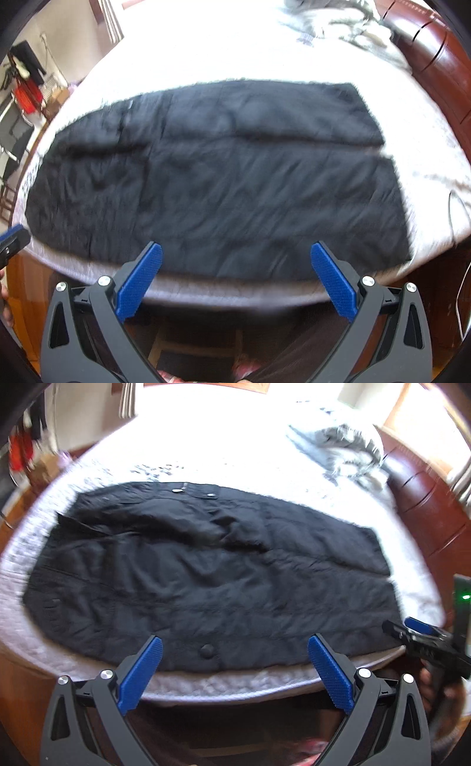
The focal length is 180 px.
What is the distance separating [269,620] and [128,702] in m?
0.26

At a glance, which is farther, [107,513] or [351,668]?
[107,513]

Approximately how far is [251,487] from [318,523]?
24.1 cm

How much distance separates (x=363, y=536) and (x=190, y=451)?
763 millimetres

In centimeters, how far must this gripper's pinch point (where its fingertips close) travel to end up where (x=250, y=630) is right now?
15.2

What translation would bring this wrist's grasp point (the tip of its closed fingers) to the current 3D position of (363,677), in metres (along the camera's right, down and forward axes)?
(0.060, 0.009, -0.070)

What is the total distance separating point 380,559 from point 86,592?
0.76m

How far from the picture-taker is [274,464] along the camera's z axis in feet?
2.23

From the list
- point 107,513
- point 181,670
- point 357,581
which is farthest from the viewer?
point 357,581

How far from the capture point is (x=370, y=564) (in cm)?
42.4

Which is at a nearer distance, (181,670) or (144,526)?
(181,670)

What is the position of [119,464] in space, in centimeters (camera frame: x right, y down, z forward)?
(-43.7, -45.1, 46.4)

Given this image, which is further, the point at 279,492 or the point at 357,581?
the point at 279,492

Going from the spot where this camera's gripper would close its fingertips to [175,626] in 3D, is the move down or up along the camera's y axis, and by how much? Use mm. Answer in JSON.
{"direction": "down", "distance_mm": 28}

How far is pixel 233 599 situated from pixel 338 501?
0.69 meters

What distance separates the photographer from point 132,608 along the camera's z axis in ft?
0.79

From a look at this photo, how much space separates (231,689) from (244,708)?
1.691 feet

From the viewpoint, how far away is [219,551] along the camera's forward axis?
331 millimetres

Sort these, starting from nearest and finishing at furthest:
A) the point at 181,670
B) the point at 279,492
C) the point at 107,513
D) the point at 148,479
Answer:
the point at 181,670
the point at 107,513
the point at 148,479
the point at 279,492

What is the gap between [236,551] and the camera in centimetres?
33.7

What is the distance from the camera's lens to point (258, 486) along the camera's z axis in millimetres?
531

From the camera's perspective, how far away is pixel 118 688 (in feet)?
0.20

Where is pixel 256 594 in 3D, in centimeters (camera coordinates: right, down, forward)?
(3.5, 1.9, 30.8)

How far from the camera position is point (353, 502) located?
0.68 meters

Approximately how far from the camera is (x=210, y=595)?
288 mm

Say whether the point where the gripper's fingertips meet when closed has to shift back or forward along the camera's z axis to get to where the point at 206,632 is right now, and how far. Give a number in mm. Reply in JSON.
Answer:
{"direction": "forward", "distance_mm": 126}

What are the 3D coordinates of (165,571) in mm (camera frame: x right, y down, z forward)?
(-116, -19, 283)
